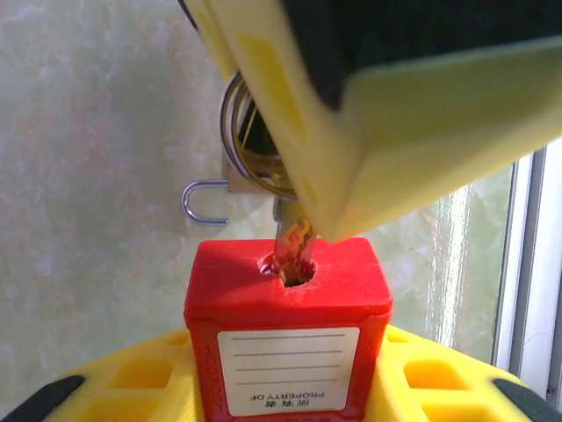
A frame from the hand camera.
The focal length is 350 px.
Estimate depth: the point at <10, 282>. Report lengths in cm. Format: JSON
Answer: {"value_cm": 32.6}
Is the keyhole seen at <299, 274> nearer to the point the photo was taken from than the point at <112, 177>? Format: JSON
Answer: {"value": true}
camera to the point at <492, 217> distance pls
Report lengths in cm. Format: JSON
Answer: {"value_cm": 26.6}
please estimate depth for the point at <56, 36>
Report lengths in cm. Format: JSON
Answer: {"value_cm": 30.5}
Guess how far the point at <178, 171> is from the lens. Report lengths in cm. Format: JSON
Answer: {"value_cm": 29.7}
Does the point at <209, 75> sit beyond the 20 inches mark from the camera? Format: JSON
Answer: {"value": false}
